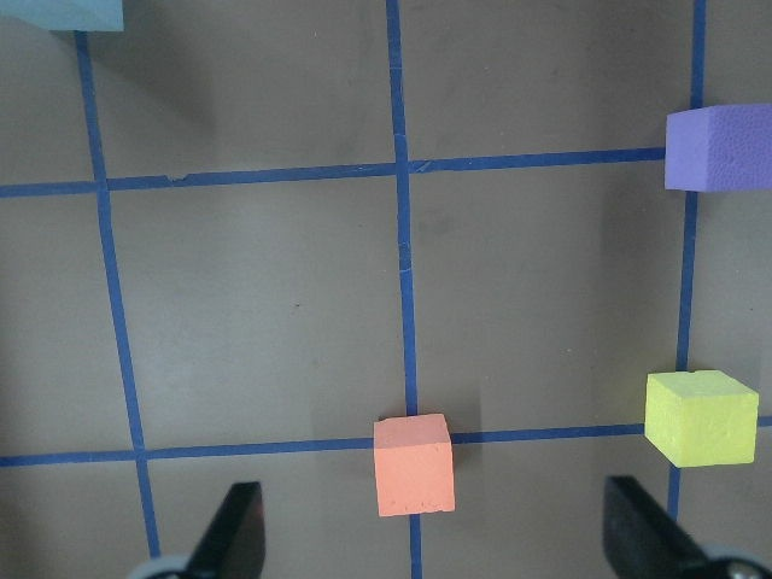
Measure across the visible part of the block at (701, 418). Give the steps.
Physical span ≈ 7.7 cm
Opposite edges: (701, 372), (701, 465)
Span in pixels = 465 - 372 = 93 px
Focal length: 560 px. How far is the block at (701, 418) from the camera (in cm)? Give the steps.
Distance = focal length × physical span / span in pixels = 560 × 7.7 / 93 = 46.4 cm
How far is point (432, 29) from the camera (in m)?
0.427
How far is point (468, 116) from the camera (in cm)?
43.9
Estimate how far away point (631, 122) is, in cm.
44.0
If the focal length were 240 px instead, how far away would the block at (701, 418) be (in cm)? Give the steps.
Distance = focal length × physical span / span in pixels = 240 × 7.7 / 93 = 19.9 cm
